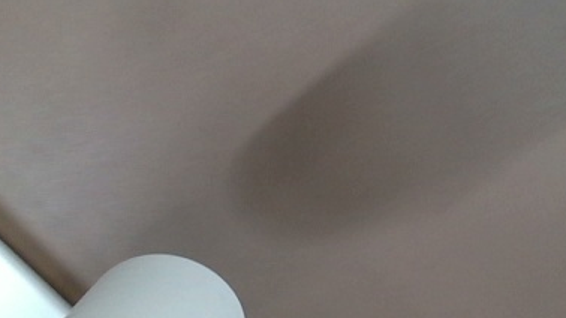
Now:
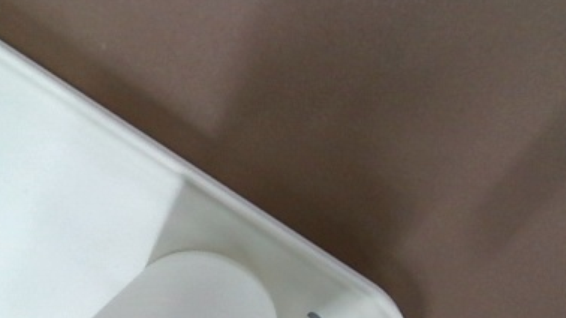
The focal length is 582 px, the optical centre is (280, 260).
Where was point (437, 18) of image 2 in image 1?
[187, 229]
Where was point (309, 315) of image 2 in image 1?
out of view
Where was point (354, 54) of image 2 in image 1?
[134, 233]
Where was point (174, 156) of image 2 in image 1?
[6, 256]
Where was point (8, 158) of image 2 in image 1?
out of view
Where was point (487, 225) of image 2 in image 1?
out of view
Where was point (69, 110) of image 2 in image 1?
out of view
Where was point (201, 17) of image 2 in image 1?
[41, 182]
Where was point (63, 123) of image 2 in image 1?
out of view
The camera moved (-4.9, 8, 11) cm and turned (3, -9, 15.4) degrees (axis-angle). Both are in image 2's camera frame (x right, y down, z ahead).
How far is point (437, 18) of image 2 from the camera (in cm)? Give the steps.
In image 1: (187, 229)
Lens distortion: small
Corrected for the turn = (187, 229) rotated by (-3, 9, -15.4) degrees = (277, 273)
Disparity in y = 273 - 18 = 255 px
Pixels from centre = 273 - 260 = 13 px
Depth = (focal length · move down - pixels from centre · move ahead) / disparity = (582 · 8 - 13 · 11) / 255 = (4656 - 143) / 255 = 4513 / 255 = 17.7 cm
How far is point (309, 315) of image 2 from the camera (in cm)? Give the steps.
In image 1: out of view, so can't triangulate
Depth ≈ 22.1 cm
